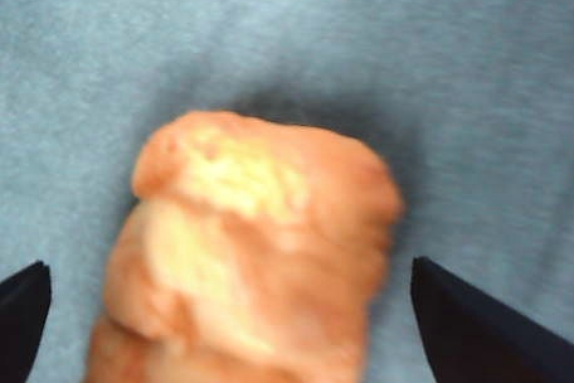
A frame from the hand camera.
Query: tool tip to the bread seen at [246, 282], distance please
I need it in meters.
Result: 0.020
